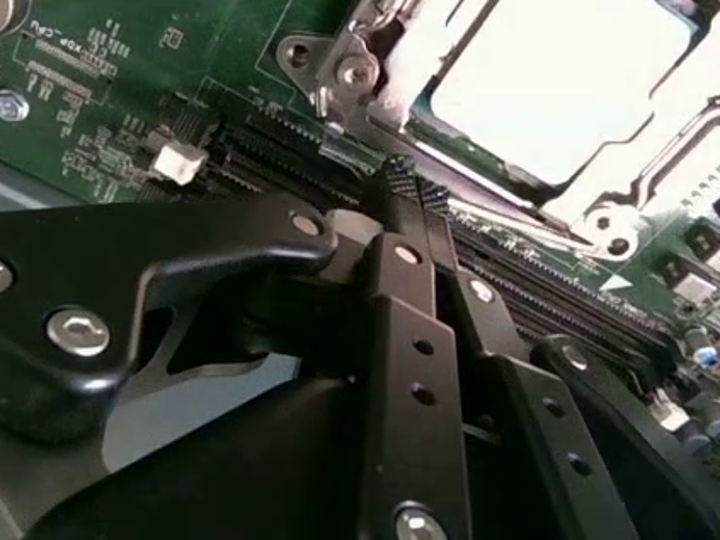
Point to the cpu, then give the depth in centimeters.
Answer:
(557, 51), 13.7 centimeters

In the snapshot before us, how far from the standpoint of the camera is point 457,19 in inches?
5.34

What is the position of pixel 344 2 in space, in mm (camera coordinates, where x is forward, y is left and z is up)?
(141, 3, 56)

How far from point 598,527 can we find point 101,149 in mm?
138

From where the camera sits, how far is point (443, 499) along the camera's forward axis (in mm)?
69

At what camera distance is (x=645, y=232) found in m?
0.173

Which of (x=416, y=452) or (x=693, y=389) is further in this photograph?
(x=693, y=389)

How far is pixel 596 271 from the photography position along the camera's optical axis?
0.180 metres

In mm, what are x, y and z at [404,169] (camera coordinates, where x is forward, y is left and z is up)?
(154, -10, 23)

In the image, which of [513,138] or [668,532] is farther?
[513,138]

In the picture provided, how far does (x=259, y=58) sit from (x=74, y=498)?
11.0cm

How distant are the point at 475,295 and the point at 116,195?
9.8cm

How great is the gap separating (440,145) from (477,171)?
11 millimetres

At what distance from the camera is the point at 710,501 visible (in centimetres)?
9.4

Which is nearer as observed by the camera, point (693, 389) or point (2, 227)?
point (2, 227)

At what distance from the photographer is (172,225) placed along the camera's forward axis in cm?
9.6

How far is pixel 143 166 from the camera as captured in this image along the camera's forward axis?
0.165m

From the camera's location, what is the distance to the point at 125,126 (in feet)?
0.521
